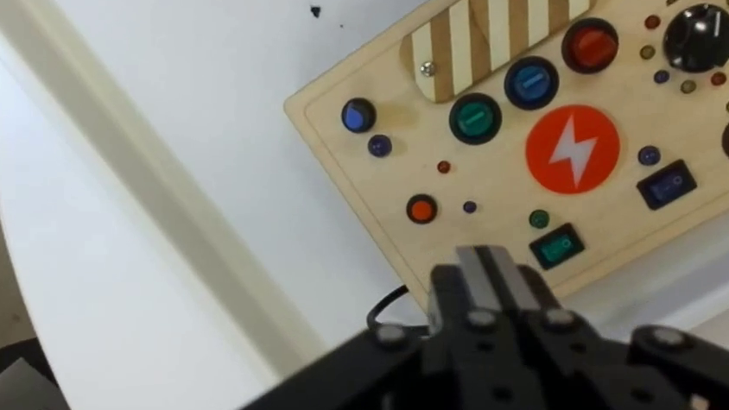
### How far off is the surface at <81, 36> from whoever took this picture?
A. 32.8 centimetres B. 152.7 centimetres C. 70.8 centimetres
A

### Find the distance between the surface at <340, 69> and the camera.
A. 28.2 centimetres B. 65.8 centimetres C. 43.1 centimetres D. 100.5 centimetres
A

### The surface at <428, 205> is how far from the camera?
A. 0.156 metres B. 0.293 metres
B

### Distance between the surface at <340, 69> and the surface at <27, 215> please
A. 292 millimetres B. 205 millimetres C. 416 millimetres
B

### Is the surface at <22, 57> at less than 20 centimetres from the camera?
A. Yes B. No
B

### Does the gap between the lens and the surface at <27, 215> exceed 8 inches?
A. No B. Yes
B

